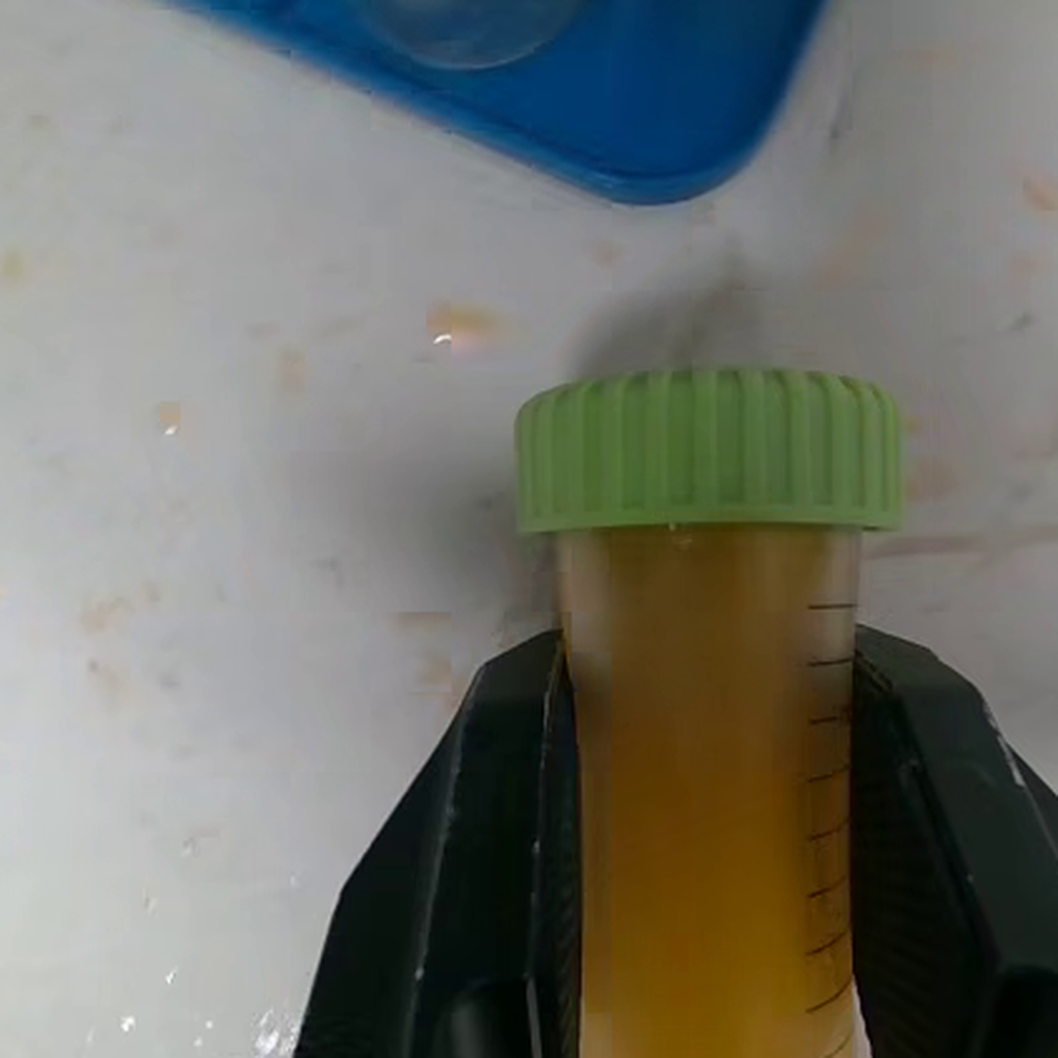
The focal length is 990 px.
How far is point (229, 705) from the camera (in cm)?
10.8
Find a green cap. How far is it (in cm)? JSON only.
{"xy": [708, 445], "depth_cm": 7.9}
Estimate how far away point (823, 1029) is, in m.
0.086
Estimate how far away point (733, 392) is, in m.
0.079
